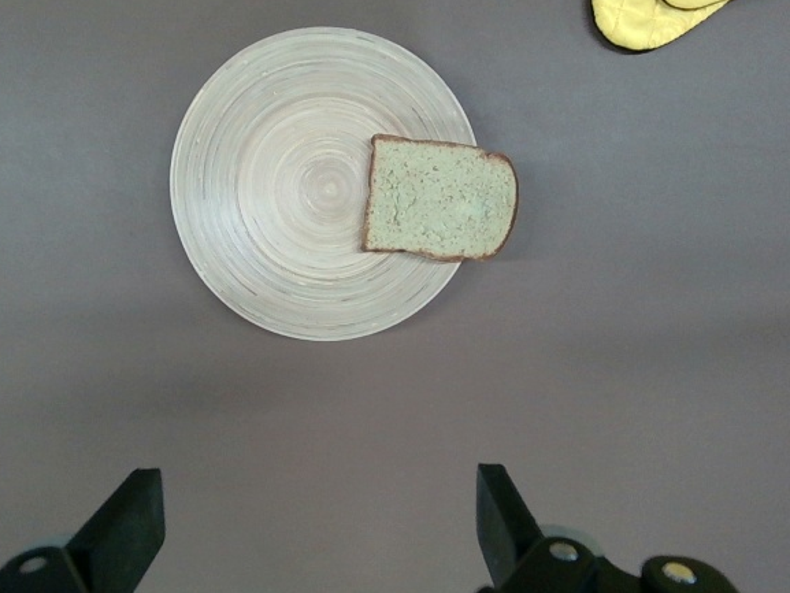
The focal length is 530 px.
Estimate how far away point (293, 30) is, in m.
0.498
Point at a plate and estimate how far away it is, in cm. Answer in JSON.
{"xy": [277, 202], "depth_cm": 54.3}
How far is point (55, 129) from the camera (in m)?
0.547
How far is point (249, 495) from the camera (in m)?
0.601
